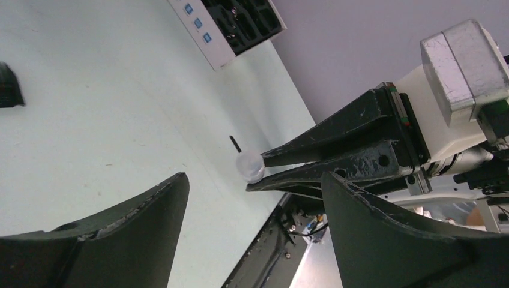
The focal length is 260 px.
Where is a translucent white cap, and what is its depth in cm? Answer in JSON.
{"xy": [249, 164], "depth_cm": 21.1}
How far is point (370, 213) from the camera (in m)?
0.084
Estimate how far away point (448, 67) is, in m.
0.121
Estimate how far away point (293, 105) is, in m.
0.709
